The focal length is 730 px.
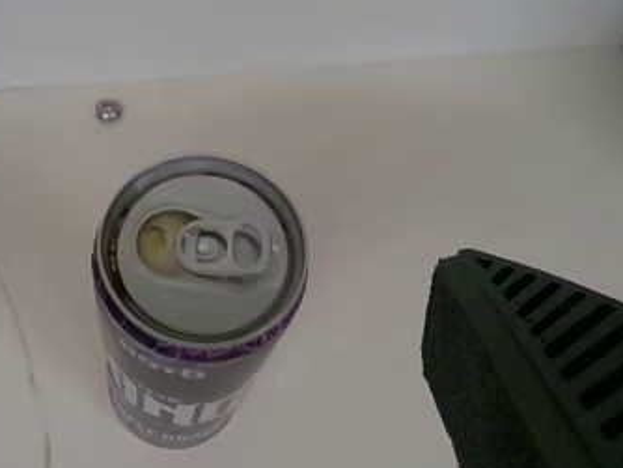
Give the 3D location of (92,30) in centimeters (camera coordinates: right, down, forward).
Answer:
(-10.4, -9.7, 33.2)

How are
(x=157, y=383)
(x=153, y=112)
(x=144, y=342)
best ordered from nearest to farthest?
1. (x=144, y=342)
2. (x=157, y=383)
3. (x=153, y=112)

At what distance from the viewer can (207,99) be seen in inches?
14.89

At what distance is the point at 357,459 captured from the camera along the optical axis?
0.321m

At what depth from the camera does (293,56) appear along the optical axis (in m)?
0.389

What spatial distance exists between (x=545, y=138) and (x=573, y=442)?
35.4 cm

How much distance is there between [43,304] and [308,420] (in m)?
0.128

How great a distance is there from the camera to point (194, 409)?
8.86 inches

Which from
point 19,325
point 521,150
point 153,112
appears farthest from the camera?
point 521,150

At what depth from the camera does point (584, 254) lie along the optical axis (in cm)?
38.9

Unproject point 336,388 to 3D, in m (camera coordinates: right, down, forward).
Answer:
(0.010, 0.069, 0.331)

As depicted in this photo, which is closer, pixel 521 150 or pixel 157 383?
pixel 157 383

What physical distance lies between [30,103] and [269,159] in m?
0.125

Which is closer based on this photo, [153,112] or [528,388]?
[528,388]

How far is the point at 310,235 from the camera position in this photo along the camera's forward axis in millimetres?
359

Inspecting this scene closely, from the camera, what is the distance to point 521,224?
1.274 feet

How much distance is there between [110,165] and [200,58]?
0.073 metres

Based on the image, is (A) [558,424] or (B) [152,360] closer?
(A) [558,424]

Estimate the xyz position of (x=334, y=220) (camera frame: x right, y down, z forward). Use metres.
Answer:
(0.010, -0.007, 0.365)

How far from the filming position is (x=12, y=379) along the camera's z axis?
30.0cm

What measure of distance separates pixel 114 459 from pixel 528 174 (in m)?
0.255

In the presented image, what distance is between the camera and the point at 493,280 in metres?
0.113

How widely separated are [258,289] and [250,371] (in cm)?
3.4
